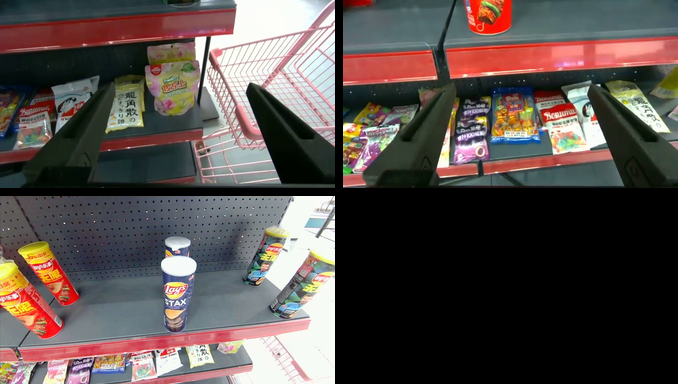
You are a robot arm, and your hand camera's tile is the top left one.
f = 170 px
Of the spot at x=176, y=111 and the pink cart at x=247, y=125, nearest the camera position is the pink cart at x=247, y=125.
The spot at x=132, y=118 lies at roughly sixty-two centimetres from the camera.
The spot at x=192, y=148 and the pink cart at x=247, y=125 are sixty-six centimetres apart.
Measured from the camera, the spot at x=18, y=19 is twenty-nine centimetres away.
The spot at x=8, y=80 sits seventy-one centimetres from the camera.
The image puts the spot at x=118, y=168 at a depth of ninety-two centimetres.
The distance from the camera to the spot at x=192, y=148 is ninety-eight centimetres.
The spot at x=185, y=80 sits fifty-seven centimetres from the camera.
